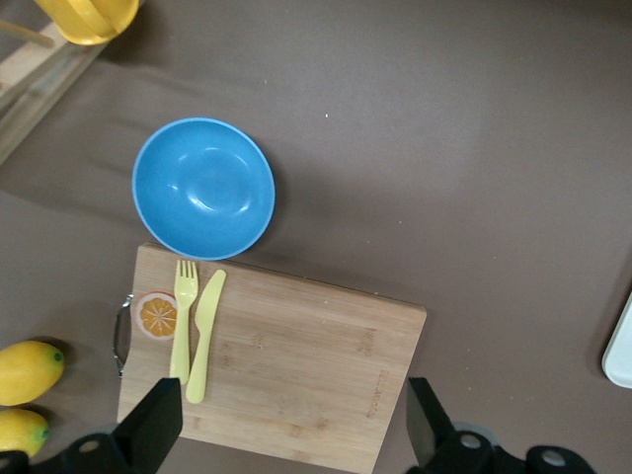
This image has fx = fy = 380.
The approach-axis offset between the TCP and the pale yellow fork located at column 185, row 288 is 256mm.
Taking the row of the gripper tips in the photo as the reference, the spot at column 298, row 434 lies below it.
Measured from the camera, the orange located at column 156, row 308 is 431mm away.
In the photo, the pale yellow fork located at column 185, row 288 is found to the left of the gripper.
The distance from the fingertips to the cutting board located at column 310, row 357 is 294mm.
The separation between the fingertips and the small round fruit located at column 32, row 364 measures 407mm.
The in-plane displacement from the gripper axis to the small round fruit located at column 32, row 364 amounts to 308mm to the left and 97mm down.
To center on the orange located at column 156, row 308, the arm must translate left.
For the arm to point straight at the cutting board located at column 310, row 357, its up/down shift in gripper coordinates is 99mm down.
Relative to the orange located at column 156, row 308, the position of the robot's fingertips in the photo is lower.
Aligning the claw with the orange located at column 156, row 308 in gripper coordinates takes 174mm to the left and 37mm down.
